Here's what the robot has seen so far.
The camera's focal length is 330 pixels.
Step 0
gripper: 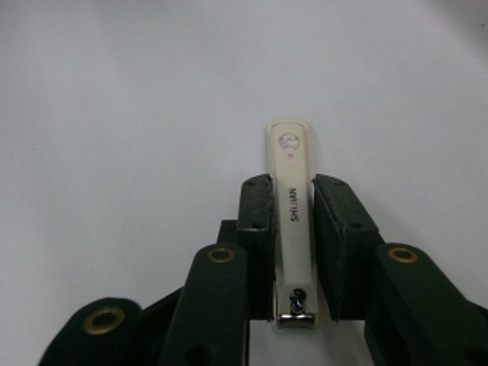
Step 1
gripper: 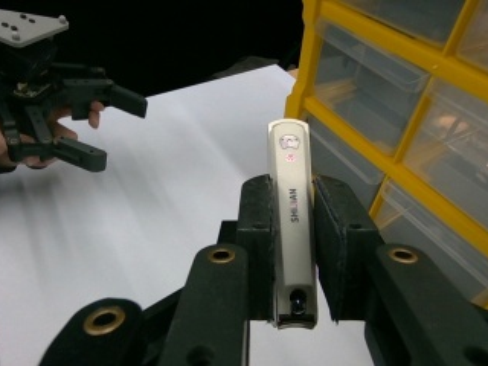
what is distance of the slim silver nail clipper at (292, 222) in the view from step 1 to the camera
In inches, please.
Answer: I'd estimate 3.5 inches.
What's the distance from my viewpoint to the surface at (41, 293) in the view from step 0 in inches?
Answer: Maybe 4.4 inches.
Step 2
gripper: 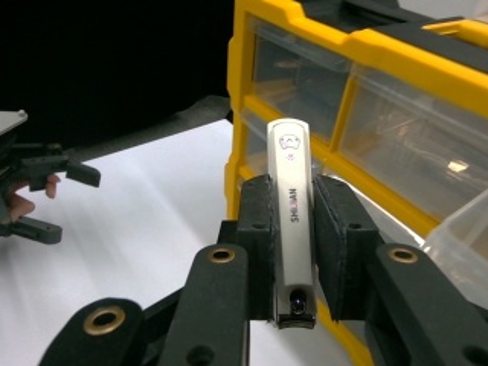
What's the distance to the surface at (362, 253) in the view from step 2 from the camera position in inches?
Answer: 2.8 inches.
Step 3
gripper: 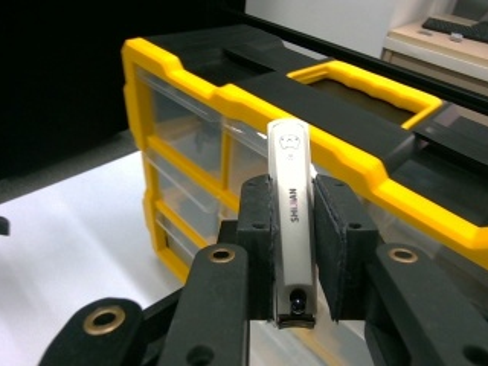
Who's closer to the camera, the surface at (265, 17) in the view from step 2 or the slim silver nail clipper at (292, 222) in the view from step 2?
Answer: The slim silver nail clipper at (292, 222) in the view from step 2 is the nearer one.
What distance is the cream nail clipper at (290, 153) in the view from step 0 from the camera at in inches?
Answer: I'd estimate 3.8 inches.
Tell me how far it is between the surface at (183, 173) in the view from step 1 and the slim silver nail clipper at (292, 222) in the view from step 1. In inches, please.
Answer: Straight line: 14.1 inches.
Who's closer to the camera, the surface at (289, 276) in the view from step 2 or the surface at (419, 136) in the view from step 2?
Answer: The surface at (289, 276) in the view from step 2 is nearer.
